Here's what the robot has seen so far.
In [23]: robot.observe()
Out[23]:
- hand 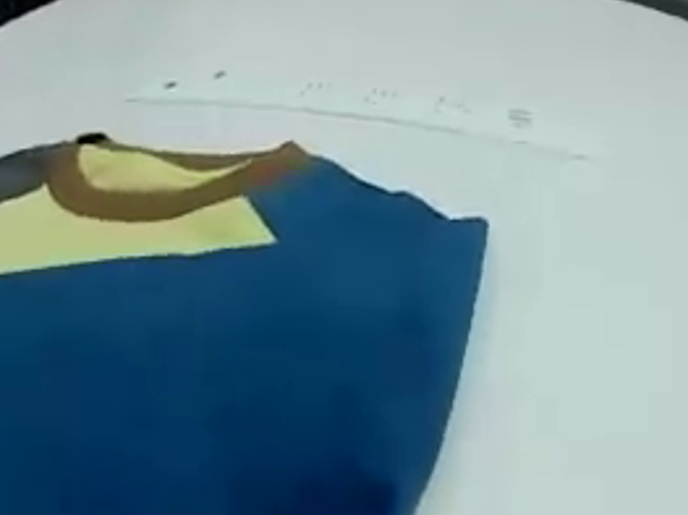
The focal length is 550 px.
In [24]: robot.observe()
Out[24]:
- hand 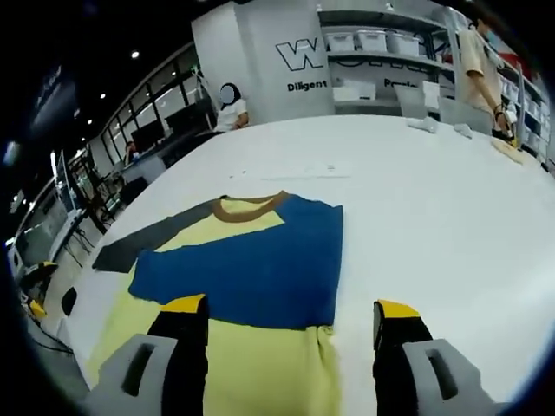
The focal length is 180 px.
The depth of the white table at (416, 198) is 0.235 meters.
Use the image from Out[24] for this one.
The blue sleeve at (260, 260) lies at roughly 0.208 meters from the camera.
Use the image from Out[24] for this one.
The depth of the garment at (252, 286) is 0.182 meters.
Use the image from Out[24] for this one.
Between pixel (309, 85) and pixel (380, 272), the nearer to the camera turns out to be pixel (380, 272).
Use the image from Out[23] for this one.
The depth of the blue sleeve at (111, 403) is 0.145 meters.
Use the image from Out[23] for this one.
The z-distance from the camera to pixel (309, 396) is 0.146 meters.
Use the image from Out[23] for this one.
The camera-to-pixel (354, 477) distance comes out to 0.128 meters.
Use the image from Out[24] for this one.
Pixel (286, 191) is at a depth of 0.305 meters.
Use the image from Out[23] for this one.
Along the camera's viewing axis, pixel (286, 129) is 0.299 meters out.
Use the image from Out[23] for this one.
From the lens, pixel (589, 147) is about 0.293 meters away.
